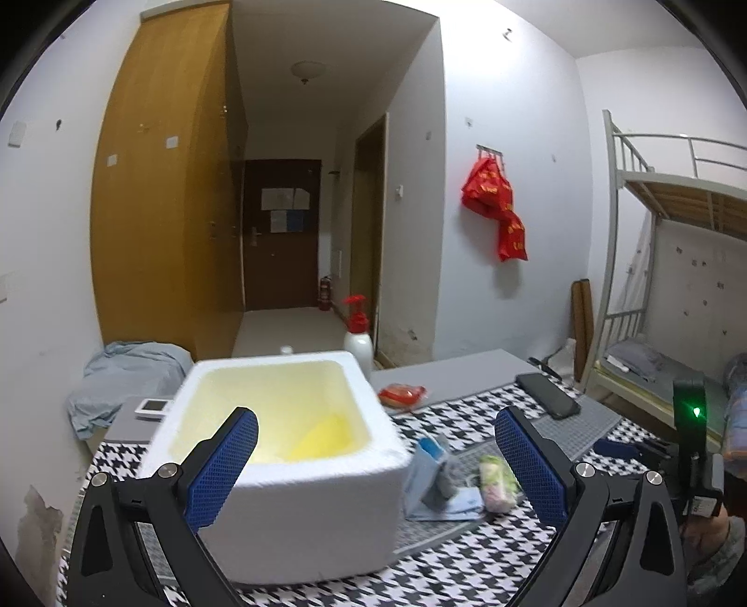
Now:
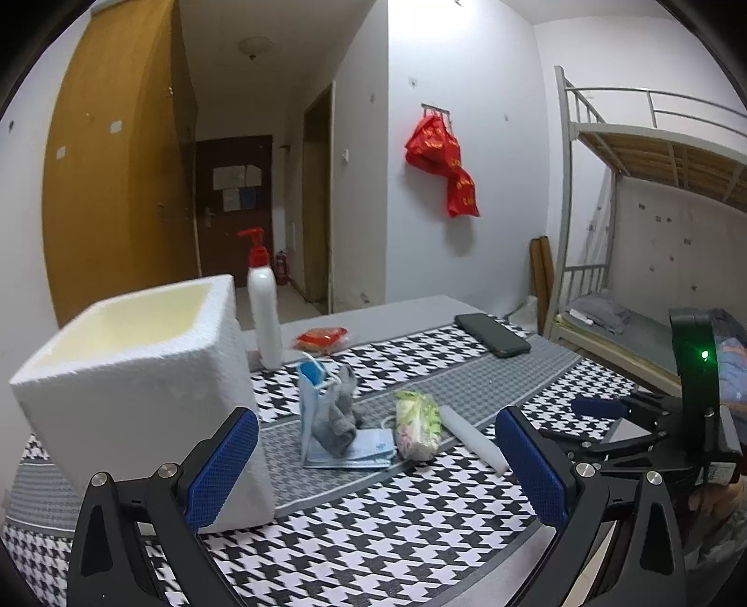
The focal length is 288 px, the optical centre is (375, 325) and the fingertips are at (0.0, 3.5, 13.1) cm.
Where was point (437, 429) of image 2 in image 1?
[515, 488]
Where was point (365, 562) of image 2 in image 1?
[463, 593]
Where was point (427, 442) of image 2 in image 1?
[509, 499]
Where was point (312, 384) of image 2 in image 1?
[433, 459]
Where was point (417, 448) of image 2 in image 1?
[502, 504]
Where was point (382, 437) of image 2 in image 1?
[472, 494]
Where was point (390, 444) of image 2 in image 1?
[478, 501]
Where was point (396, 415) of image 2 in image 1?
[479, 475]
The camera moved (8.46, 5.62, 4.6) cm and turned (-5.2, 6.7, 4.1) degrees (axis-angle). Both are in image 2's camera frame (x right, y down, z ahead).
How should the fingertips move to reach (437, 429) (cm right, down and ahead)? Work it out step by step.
Match in image 1: (515, 488)
Lens distortion: too large to triangulate
Depth by eye ≈ 26.2 cm
Right of the camera ≈ 6.0 cm
Down from the camera ≈ 10.1 cm
Offset = (right, down, depth) - fingertips = (6.0, 10.1, 26.2) - (0.0, 3.5, 13.1) = (6.0, 6.6, 13.1) cm
Would the fingertips close on that exact spot? no
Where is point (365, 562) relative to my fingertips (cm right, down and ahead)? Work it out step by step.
Match in image 1: (463, 593)
Lens distortion: too large to triangulate
Depth by eye ≈ 15.6 cm
Right of the camera ≈ -0.8 cm
Down from the camera ≈ 17.3 cm
Offset = (right, down, depth) - fingertips = (-0.8, 17.3, 15.6) - (0.0, 3.5, 13.1) = (-0.8, 13.8, 2.5) cm
Would the fingertips close on that exact spot? no
